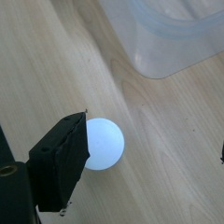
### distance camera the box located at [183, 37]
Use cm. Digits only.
13.4

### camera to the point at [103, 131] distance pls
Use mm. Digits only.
163

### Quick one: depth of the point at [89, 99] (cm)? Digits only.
22.4

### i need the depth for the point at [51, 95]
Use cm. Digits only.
22.7

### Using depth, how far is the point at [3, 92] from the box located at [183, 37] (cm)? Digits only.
19.3

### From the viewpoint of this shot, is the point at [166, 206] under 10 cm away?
no

